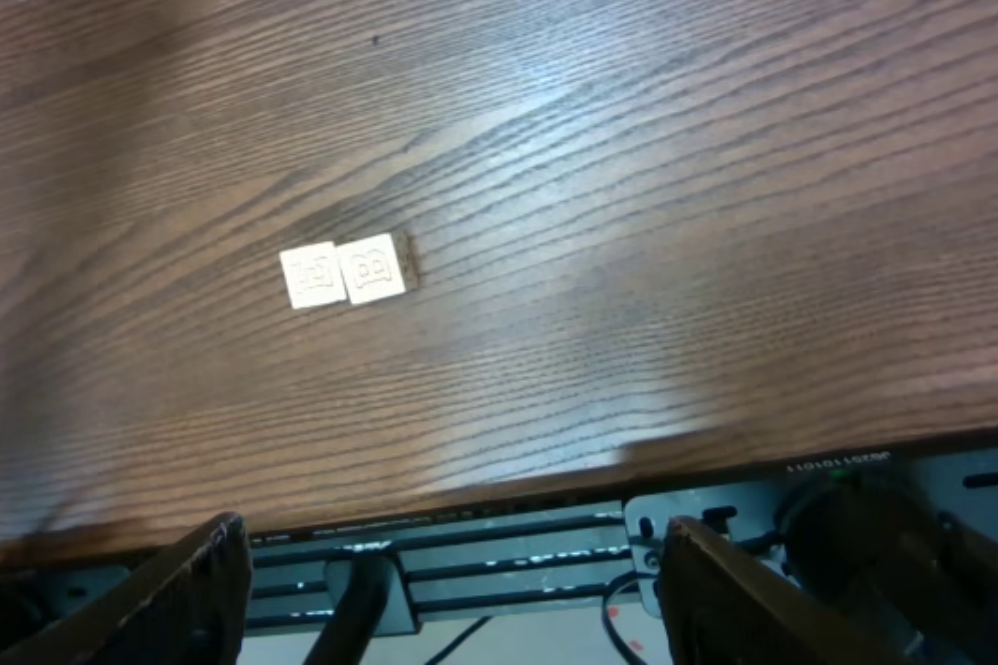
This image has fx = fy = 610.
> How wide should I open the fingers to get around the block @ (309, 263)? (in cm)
Approx. 2.9 cm
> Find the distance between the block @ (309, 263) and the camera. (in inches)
Approx. 12.1 in
